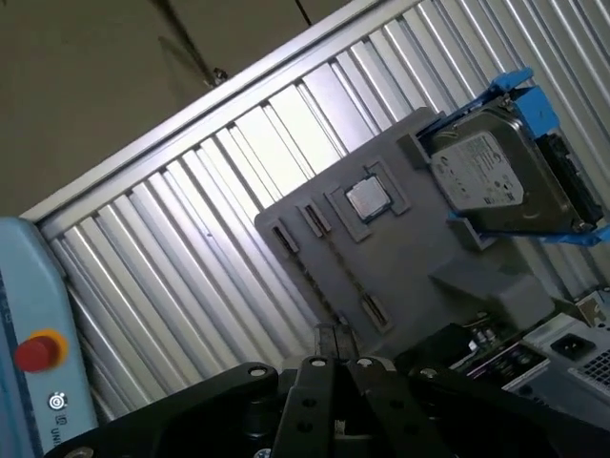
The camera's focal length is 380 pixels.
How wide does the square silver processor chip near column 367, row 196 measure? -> About 35 millimetres
